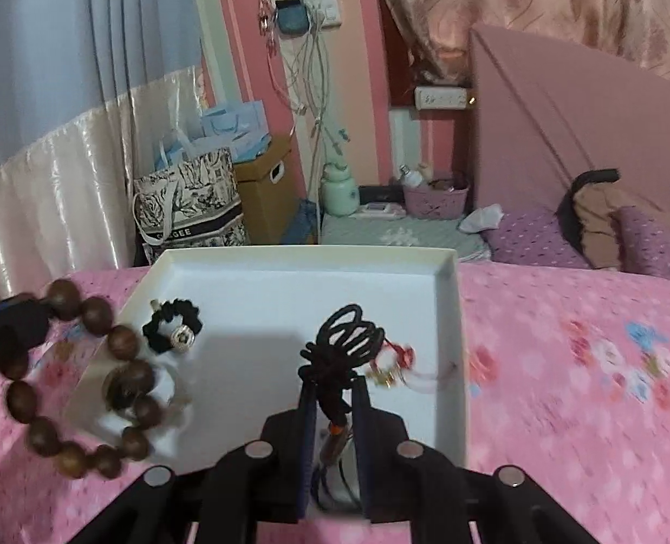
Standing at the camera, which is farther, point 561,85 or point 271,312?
point 561,85

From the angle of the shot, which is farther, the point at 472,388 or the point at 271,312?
the point at 271,312

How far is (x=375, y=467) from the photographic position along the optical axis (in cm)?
7.1

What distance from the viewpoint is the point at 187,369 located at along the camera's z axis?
0.275 metres

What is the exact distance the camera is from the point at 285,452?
77 millimetres

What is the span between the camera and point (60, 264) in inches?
19.48

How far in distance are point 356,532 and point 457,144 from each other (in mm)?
1017

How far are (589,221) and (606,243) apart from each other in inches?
3.39

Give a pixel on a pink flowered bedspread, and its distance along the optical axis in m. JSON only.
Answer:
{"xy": [602, 404], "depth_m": 0.183}

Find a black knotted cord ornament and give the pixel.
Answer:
(350, 336)

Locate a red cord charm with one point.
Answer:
(398, 366)

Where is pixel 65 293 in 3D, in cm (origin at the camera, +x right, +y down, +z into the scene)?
(-11.3, 0.6, 10.6)

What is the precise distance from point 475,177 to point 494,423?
31.28 inches

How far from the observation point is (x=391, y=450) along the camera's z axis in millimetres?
77

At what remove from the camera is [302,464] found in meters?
0.073

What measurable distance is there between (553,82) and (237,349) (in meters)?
0.968

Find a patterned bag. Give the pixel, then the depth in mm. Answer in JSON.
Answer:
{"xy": [190, 204], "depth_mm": 673}

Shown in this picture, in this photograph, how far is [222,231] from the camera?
0.728 meters

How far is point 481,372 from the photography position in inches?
9.26

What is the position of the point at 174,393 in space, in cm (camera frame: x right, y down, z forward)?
(-14.2, 10.5, 25.6)
